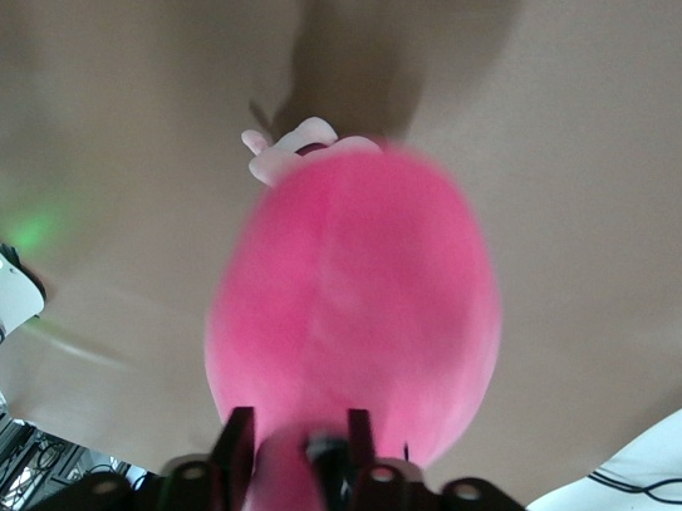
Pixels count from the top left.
camera range to the spot at (490,80) ... 412 mm
the spot at (406,98) to the spot at (294,372) depth separation ... 273 mm
the spot at (137,383) camera depth ... 993 mm
farther from viewpoint the spot at (173,489) vs the spot at (585,209) ... The spot at (585,209)
